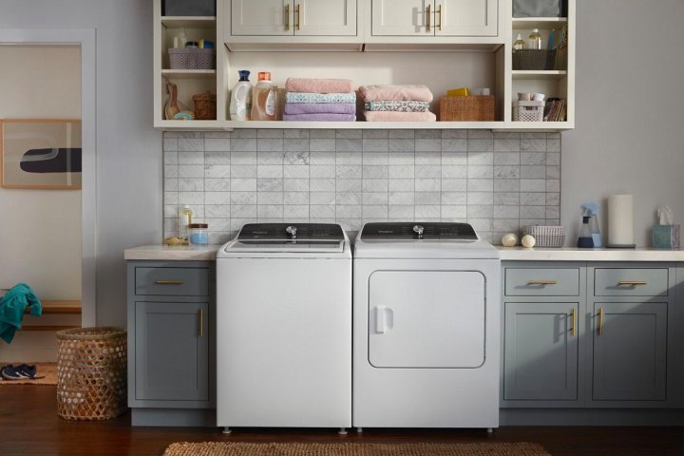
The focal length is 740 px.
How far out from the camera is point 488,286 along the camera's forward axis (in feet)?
10.5

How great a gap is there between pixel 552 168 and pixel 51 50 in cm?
337

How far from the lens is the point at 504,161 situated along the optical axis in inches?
150

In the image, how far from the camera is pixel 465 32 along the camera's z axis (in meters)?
3.52

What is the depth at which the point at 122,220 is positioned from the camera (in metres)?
3.87

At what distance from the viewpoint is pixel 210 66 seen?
360cm

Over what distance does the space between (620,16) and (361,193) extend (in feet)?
5.30

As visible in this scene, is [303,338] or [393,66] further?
[393,66]

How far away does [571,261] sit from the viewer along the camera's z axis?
3.35m

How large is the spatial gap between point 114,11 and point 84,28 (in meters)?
0.18

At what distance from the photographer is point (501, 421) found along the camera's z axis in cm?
342

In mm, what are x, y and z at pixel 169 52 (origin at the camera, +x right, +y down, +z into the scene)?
(-835, -849, 3600)

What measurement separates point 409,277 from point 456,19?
1.27 metres

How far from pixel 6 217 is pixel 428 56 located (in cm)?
305

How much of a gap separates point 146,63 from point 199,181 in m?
0.67

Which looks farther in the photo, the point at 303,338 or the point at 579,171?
the point at 579,171

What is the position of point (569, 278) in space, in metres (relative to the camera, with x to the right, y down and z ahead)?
(1.03, 0.23, 3.35)

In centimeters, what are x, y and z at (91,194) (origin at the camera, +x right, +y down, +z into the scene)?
(-130, -18, 386)

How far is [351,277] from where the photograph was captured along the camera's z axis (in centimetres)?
320

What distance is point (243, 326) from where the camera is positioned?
126 inches

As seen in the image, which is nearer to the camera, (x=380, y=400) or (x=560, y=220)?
(x=380, y=400)
